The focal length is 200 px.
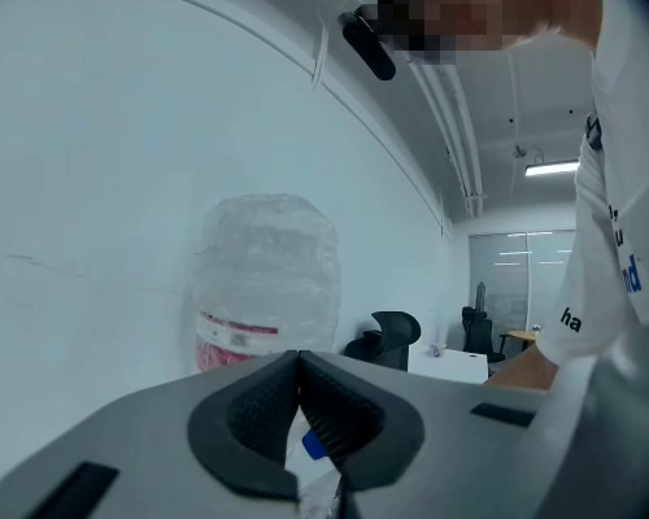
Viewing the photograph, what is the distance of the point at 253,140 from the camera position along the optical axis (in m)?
0.479

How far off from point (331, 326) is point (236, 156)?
46.8cm

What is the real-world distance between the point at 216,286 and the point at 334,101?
99.1 cm

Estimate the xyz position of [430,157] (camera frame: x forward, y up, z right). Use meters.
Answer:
(2.179, 1.247, 1.347)

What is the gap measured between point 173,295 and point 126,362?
0.173 m

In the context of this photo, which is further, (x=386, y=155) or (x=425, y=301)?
(x=425, y=301)

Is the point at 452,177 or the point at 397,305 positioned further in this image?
the point at 452,177

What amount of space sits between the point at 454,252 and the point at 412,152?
258.9 cm

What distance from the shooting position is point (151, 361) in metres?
0.277

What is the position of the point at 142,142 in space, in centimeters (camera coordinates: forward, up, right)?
(26.6, 25.3, -37.5)

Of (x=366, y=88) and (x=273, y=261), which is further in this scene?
(x=366, y=88)

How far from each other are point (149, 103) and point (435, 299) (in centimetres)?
262.2

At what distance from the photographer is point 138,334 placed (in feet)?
0.869

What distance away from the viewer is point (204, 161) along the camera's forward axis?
0.377m

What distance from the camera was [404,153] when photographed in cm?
149.9

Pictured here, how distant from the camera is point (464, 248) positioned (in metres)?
3.438

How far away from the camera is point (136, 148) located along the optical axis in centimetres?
26.0

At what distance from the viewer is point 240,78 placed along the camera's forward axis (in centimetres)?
43.6

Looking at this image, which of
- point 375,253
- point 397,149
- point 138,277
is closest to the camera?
point 138,277

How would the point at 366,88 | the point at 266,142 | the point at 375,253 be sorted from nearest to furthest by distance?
the point at 266,142, the point at 375,253, the point at 366,88

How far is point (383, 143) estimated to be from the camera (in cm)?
115.3

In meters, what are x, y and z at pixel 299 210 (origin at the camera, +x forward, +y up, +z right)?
(0.283, 0.073, -0.037)

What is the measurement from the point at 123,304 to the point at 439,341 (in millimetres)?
3301
